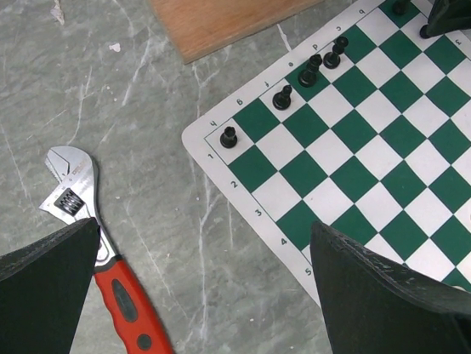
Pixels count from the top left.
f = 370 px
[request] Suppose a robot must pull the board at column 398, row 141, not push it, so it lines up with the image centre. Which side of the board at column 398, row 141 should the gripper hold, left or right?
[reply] left
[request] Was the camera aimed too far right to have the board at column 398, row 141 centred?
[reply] no
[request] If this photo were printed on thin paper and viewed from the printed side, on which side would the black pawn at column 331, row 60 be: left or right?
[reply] right
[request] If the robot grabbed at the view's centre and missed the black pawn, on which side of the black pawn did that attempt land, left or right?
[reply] left
